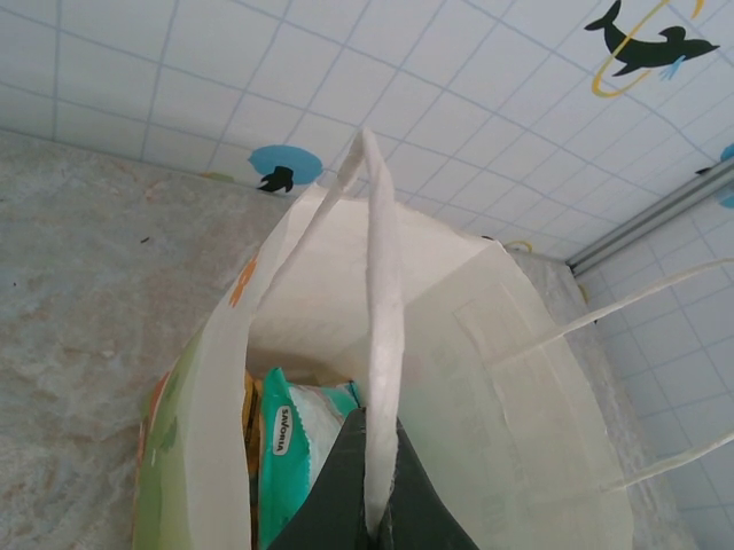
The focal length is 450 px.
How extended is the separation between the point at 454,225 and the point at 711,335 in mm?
440

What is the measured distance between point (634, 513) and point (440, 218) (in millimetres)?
484

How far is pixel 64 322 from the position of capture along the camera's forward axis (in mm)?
351

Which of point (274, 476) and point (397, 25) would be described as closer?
point (274, 476)

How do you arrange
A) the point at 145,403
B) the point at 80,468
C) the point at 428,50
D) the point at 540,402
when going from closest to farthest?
1. the point at 540,402
2. the point at 80,468
3. the point at 145,403
4. the point at 428,50

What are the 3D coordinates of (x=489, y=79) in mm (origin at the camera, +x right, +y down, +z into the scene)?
(134, -215, 486)

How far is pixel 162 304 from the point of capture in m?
0.401

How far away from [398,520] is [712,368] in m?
0.842

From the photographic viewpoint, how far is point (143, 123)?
1.486ft

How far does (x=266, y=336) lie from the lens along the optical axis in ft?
0.931

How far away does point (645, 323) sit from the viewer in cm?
78.5

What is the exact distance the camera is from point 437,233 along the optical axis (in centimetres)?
22.1

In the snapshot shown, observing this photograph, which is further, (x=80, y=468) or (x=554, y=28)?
(x=554, y=28)

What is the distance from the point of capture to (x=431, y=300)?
10.38 inches

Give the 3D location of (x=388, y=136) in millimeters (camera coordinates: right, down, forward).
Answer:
(27, -166, 532)

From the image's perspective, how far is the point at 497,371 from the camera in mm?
253

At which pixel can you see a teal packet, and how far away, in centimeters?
[293, 440], 21.6 centimeters
